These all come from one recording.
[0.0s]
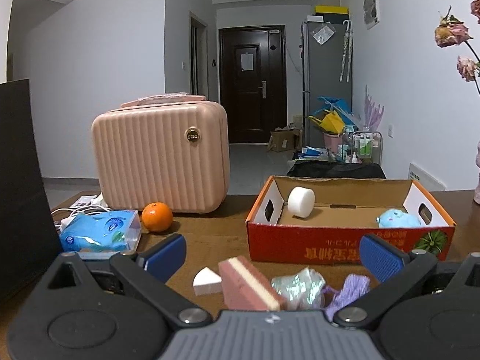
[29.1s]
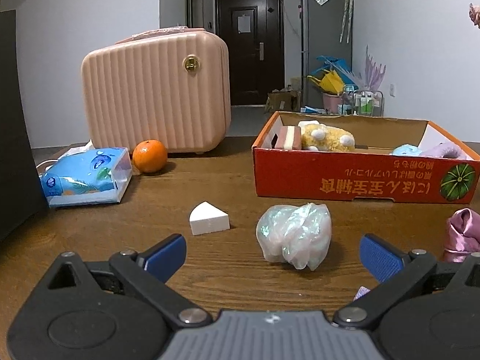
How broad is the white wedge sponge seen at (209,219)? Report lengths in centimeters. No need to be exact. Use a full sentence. The width of the white wedge sponge seen at (209,219) is 4 cm.
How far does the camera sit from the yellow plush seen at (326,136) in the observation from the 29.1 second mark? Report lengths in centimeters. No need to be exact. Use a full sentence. The picture puts the yellow plush seen at (326,136) in the observation from the 29.1 second mark at a depth of 45 cm.
